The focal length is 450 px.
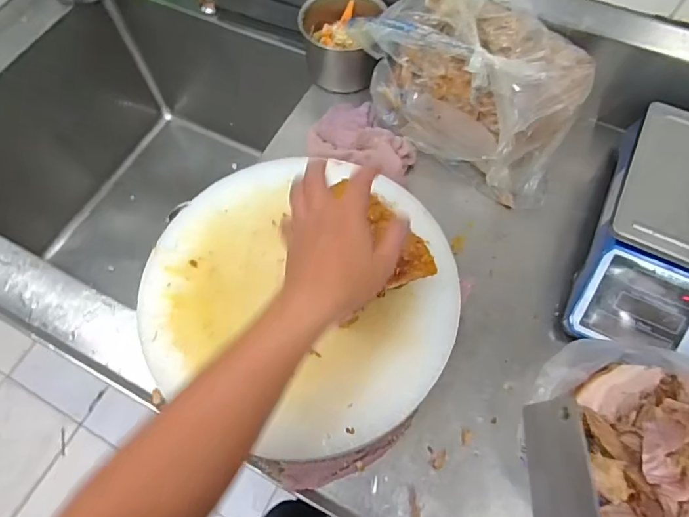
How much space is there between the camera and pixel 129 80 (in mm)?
1085

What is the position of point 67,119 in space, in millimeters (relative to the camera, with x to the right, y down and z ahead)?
(-602, -303, 984)

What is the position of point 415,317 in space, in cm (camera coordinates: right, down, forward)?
(7.7, 6.5, 49.3)

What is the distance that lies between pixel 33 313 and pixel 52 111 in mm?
550

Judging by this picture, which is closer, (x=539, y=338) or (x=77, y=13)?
(x=539, y=338)

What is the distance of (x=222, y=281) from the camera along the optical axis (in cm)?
52.3

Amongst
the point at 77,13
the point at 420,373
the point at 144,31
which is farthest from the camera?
the point at 144,31

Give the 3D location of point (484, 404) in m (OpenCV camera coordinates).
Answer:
(0.166, 0.173, 0.537)

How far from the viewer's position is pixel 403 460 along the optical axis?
513 mm

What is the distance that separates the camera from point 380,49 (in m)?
0.64

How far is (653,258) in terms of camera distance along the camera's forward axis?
1.745ft

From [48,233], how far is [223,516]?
0.88 meters

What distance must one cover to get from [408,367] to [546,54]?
433 millimetres

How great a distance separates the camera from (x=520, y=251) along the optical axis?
24.30 inches

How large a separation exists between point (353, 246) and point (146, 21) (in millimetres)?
979

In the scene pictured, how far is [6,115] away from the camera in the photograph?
867mm

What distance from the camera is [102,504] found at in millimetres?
282

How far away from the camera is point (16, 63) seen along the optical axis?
0.84m

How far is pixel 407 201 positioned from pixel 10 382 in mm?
1603

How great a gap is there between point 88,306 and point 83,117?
0.62m

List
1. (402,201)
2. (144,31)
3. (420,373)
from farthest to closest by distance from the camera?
(144,31) → (402,201) → (420,373)

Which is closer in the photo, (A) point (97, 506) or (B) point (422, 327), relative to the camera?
(A) point (97, 506)
